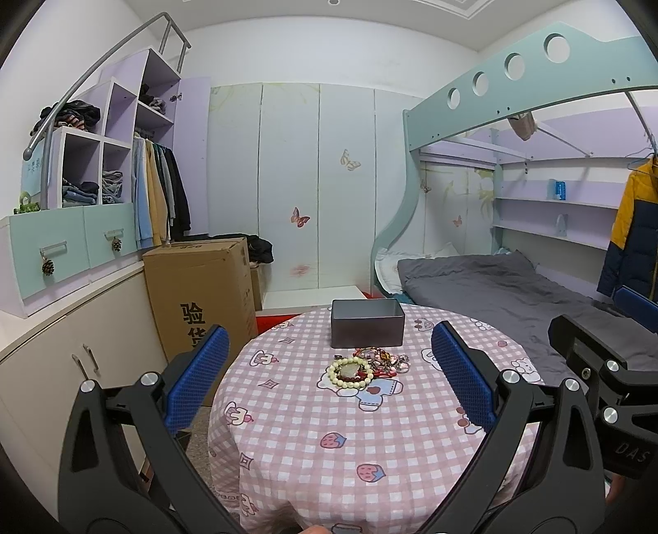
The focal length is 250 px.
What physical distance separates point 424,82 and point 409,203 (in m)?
1.050

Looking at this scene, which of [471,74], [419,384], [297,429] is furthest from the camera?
[471,74]

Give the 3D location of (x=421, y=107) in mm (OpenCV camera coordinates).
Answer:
(578, -932, 1360)

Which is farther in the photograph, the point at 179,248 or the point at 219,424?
the point at 179,248

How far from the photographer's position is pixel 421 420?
0.271m

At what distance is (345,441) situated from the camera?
0.815 ft

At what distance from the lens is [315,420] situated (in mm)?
288

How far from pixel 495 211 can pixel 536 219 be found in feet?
1.549

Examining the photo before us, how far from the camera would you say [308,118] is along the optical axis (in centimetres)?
153.9

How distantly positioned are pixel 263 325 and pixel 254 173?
962mm

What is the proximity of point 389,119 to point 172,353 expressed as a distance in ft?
6.453

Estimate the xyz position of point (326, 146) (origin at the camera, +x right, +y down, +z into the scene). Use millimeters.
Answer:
(-27, -709, 1595)

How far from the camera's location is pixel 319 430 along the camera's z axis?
26.8 cm

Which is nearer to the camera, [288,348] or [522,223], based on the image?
[288,348]

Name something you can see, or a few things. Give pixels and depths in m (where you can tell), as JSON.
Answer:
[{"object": "grey open box", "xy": [367, 323], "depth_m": 0.461}, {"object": "cardboard box", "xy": [202, 288], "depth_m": 0.936}, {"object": "round table", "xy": [350, 431], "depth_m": 0.264}, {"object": "cream bead bracelet", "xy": [350, 373]}]

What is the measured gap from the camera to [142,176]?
0.943m

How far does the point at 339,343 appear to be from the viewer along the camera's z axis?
0.472m

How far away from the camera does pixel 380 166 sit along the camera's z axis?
1671 millimetres
